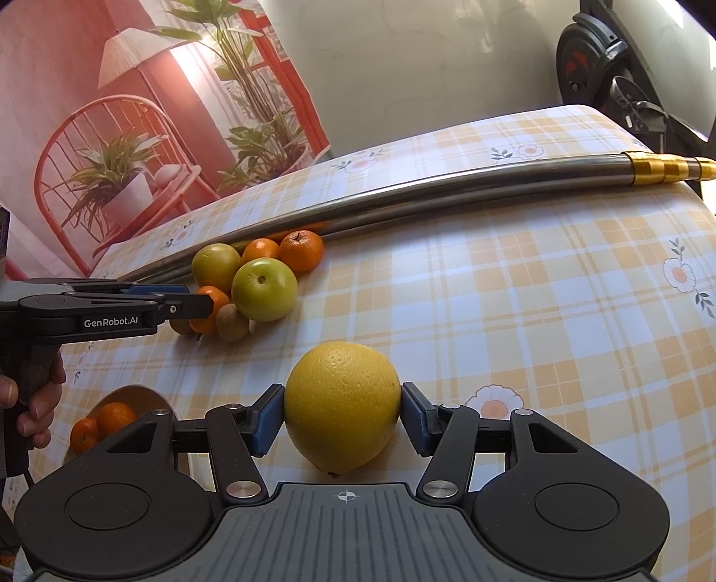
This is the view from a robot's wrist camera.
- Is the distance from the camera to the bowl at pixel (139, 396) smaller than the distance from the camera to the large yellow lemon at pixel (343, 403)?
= no
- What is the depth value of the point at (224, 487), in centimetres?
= 5.8
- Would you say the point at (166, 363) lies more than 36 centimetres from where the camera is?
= no
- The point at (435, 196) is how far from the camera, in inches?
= 9.5
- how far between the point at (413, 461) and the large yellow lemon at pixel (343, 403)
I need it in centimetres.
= 6.9
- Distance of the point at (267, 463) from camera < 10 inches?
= yes
